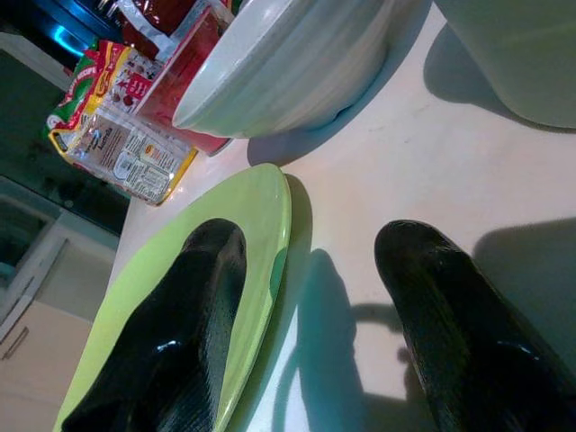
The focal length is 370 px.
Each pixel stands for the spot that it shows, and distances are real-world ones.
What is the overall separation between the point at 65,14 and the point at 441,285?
60.5 centimetres

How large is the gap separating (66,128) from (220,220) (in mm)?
410

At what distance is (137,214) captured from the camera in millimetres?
546

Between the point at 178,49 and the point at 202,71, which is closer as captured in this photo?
the point at 202,71

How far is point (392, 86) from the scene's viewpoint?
0.180m

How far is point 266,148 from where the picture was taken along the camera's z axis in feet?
0.900

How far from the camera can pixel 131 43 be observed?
1.399 feet

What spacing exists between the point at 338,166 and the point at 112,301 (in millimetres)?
241

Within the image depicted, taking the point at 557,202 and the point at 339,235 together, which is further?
the point at 339,235

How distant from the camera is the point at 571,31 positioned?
70mm

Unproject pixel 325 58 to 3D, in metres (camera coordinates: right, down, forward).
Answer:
(0.016, -0.066, 0.154)

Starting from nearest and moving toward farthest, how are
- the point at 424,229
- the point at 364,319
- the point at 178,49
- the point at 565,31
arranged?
the point at 565,31
the point at 424,229
the point at 364,319
the point at 178,49

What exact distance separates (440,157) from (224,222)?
0.080m

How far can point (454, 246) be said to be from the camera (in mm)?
87

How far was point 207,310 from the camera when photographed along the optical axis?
0.067m

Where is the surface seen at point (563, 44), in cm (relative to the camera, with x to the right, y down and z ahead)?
(5.6, -3.4, 7.4)

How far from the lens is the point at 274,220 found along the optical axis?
0.176 meters

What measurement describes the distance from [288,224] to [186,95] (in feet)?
0.470

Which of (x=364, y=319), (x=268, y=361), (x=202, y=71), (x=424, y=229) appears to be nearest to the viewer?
(x=424, y=229)

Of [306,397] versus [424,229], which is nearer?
[424,229]

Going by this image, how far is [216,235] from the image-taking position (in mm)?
94

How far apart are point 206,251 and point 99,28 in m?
0.552

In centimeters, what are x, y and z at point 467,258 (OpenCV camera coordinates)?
(4.0, 1.0, 8.0)
